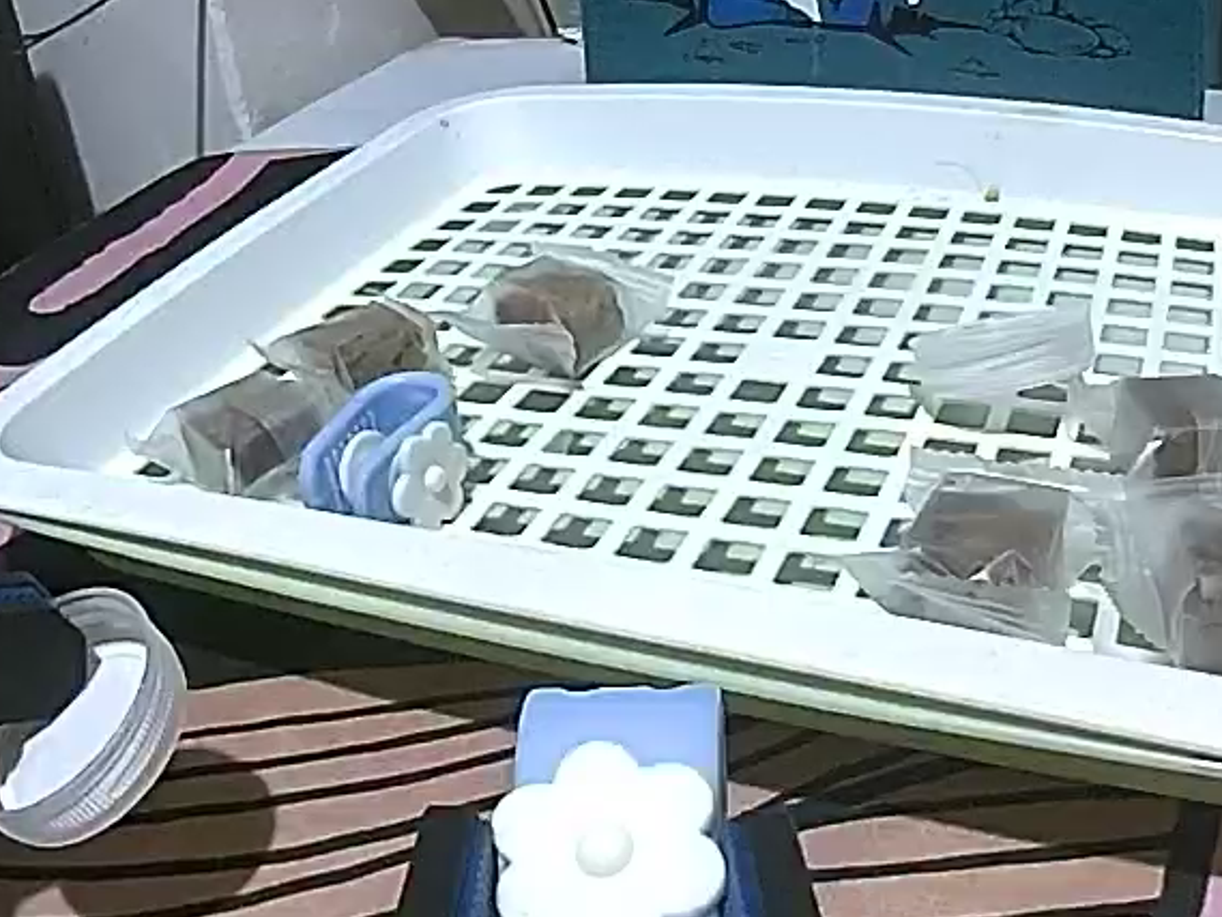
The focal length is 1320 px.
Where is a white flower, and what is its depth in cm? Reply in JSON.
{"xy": [604, 845], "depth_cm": 11.7}
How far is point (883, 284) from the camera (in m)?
0.34
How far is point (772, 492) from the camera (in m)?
0.27
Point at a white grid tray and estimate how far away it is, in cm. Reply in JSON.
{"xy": [664, 514], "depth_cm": 26.2}
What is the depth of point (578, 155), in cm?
43.5
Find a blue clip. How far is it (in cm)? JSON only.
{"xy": [389, 456], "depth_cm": 25.6}
